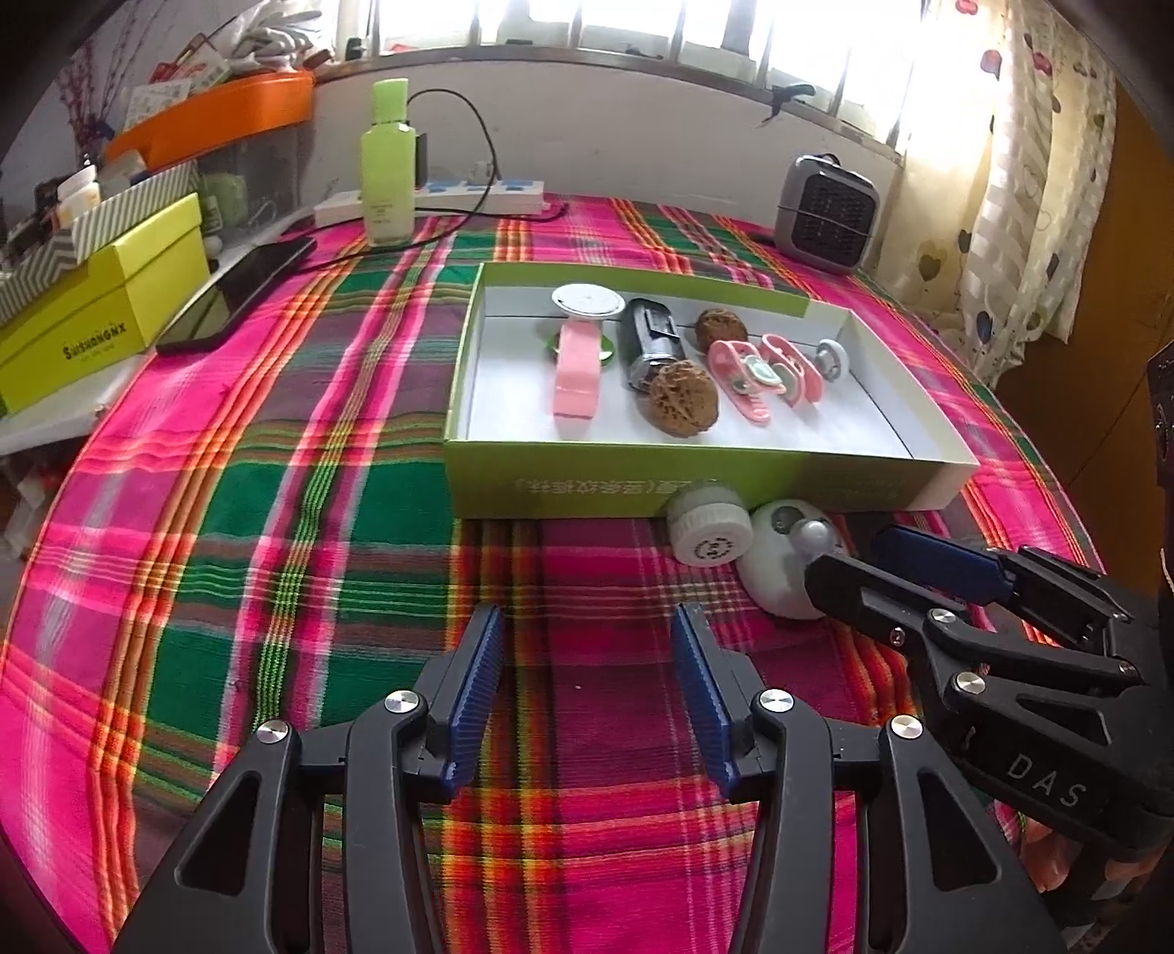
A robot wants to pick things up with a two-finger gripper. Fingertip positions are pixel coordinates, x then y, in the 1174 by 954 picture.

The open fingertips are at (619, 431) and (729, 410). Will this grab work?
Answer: Yes

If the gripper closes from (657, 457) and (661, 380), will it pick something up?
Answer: No

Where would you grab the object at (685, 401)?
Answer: [[627, 417], [725, 418]]

